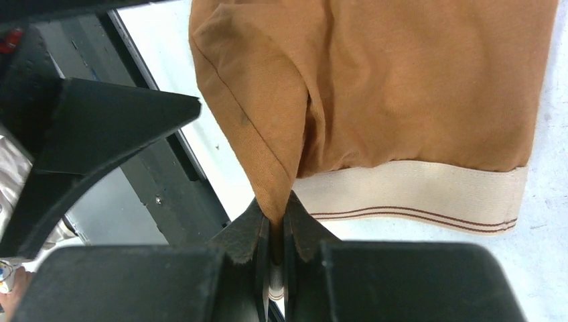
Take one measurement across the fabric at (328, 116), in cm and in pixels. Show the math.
True size ≈ 13.9 cm
Endpoints: (216, 116), (535, 116)
Size in the image = 535 - 216 = 319 px
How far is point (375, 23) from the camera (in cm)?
13.6
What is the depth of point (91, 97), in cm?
16.5
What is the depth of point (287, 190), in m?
0.114
